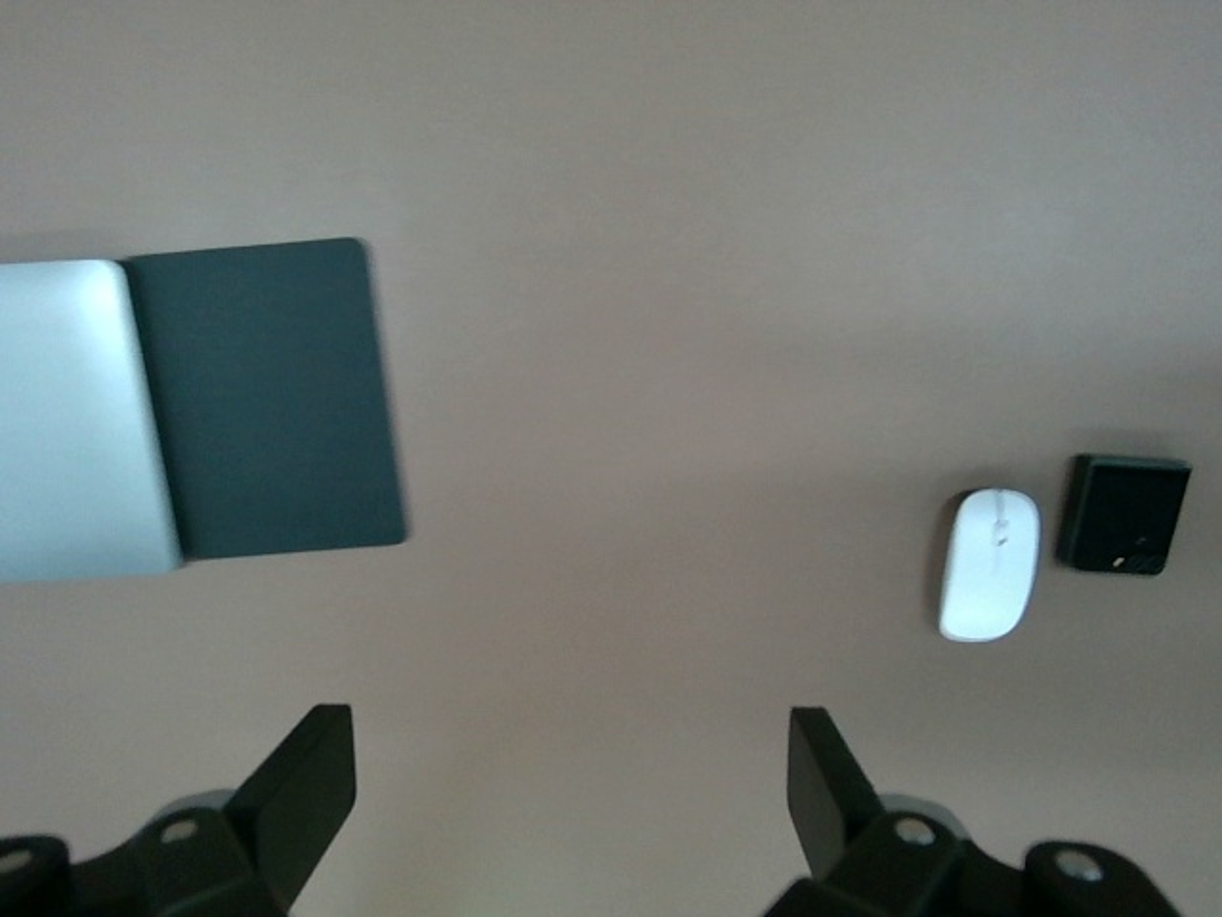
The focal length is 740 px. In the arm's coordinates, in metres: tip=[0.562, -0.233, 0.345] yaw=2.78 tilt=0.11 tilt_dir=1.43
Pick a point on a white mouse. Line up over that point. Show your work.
White mouse: at (995, 535)
Going straight down, the gripper lands at: (589, 458)
Gap right in the image ≈ 0.278 m
Gap up in the image ≈ -0.057 m
Image right, in the arm's axes = (cos(yaw), sin(yaw)) = (cos(2.78), sin(2.78)) = (-0.935, 0.354)
Image up, in the arm's axes = (-sin(yaw), cos(yaw)) = (-0.354, -0.935)
Move = gap right · image right + gap up · image up = 0.278 · (-0.935, 0.354) + (-0.057) · (-0.354, -0.935) = (-0.240, 0.152) m
Target = tip + move = (0.562, -0.233) + (-0.240, 0.152) = (0.322, -0.081) m
Length of the move = √((-0.240)² + 0.152²) = 0.284 m
Lined up before moving (within 0.02 m)? 0.284 ≥ 0.02, so no
